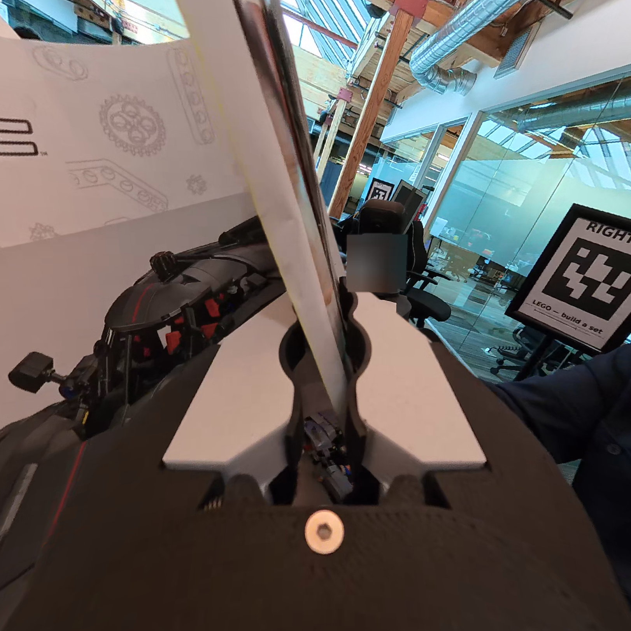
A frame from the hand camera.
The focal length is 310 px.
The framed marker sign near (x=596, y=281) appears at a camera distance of 28.7 in.
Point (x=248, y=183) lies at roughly 2.8 in from the camera.
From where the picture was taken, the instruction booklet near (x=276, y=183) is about 2.8 in away.
